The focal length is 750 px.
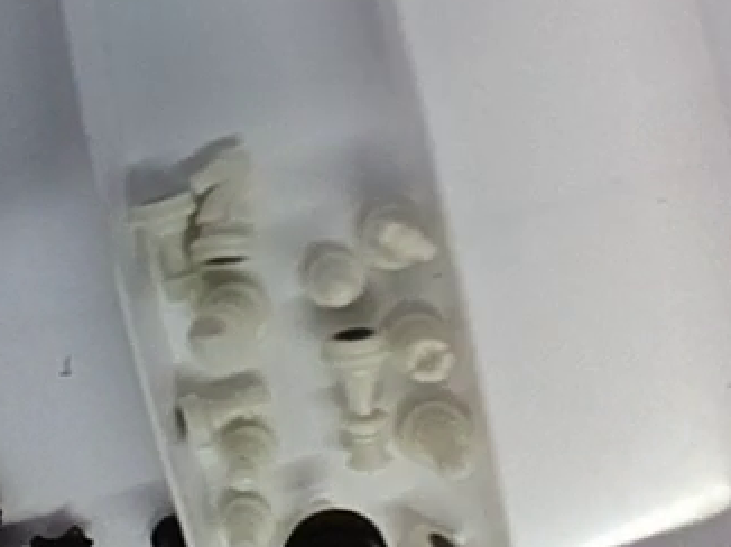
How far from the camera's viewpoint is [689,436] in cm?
22.0

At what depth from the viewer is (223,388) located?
0.204 meters

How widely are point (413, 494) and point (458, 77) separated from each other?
0.394 ft

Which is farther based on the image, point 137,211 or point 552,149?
point 552,149

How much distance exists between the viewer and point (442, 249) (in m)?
0.192

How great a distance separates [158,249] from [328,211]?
0.156ft

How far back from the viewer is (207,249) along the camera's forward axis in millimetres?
190

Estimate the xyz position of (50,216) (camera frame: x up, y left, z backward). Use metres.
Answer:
(0.016, 0.089, -0.201)

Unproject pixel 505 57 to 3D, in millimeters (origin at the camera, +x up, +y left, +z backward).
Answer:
(61, -40, -207)

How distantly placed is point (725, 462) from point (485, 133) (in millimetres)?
132

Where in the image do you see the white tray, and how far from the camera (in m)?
(599, 110), 0.210 m

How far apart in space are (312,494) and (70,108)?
0.130 meters

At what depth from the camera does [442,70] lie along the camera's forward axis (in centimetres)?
20.6

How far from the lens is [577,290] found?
213 millimetres

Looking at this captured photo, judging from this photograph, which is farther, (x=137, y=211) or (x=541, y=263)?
(x=541, y=263)

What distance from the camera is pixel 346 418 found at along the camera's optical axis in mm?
204

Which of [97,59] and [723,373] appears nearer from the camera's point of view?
[97,59]

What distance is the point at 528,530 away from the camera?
21.8 cm
